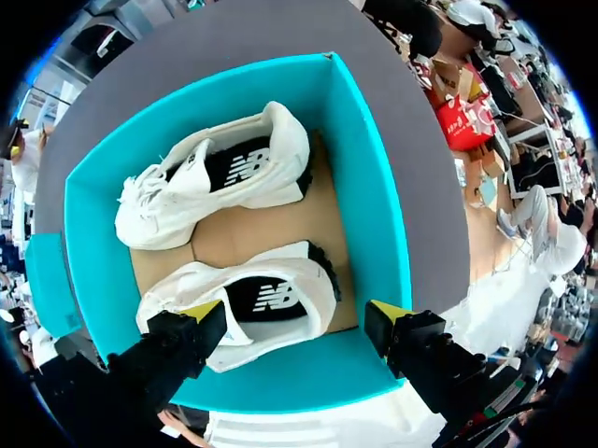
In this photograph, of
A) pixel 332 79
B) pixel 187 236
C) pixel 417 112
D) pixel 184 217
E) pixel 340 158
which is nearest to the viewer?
pixel 332 79

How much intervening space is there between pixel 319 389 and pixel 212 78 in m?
0.294

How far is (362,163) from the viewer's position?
0.476 feet

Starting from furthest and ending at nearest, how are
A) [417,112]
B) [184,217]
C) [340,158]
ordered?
[417,112]
[340,158]
[184,217]

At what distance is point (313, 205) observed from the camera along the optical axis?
25.2 centimetres

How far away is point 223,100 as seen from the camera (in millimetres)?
147

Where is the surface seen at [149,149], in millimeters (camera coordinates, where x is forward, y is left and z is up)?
(178, 180, 97)

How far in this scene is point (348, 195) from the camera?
205mm

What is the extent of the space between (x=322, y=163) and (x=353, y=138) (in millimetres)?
108

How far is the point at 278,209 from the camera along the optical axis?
25.2 cm

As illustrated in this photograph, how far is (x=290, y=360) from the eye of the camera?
201 millimetres

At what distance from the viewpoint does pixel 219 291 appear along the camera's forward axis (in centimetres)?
15.4

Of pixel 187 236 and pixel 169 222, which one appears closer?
pixel 169 222

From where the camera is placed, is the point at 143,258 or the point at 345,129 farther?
the point at 143,258

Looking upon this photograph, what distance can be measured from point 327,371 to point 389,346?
0.137m

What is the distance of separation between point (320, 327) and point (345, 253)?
0.428ft

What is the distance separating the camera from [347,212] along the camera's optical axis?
0.226 meters

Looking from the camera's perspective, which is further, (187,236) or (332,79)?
(187,236)

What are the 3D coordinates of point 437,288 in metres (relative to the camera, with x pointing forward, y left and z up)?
(0.260, -0.237, -0.101)

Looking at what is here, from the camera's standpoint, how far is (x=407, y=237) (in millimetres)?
259

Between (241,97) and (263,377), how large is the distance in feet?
0.956

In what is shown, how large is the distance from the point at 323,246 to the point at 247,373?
18.9cm

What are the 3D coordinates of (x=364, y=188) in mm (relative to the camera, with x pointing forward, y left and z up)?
(152, -55, 33)
